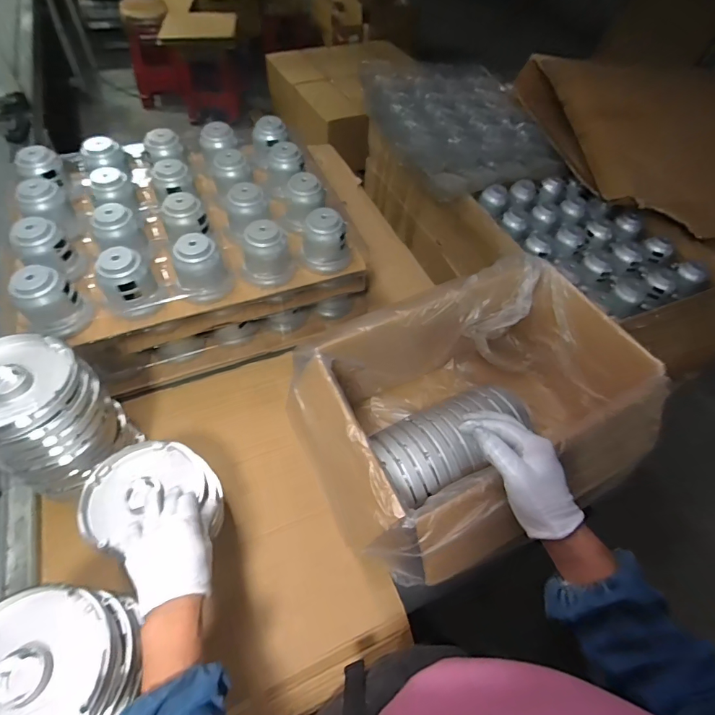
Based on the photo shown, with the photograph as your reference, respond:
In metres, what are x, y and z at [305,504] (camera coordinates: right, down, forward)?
(-0.082, 0.234, 0.666)

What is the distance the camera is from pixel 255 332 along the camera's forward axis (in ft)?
2.74

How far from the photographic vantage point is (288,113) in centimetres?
232.4

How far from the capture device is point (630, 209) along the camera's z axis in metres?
1.07

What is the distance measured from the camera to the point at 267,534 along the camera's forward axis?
646 millimetres

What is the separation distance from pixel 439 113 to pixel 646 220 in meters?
0.67

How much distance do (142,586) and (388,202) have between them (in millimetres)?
1439

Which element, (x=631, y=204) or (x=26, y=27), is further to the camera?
(x=26, y=27)

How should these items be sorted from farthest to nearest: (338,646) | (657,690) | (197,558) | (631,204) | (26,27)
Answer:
1. (26,27)
2. (631,204)
3. (338,646)
4. (197,558)
5. (657,690)

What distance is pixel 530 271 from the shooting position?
70.6 centimetres

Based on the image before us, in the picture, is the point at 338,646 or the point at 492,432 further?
the point at 338,646

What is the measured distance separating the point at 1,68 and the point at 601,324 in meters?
1.76

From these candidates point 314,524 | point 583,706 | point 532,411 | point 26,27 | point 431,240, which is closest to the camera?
point 583,706

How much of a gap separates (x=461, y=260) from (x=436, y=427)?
0.77m

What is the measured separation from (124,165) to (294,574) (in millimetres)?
780

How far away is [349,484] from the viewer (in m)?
0.51

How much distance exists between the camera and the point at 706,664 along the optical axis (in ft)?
1.10

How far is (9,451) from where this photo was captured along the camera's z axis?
0.50 meters

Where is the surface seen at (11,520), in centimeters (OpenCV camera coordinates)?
(-50.8, 23.9, 61.3)

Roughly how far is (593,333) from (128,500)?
71.5 cm

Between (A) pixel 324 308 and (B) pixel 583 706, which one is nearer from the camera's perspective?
(B) pixel 583 706

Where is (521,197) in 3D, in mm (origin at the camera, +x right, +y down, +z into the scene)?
(469, -458, 1197)

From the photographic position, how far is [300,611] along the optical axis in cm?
59.6
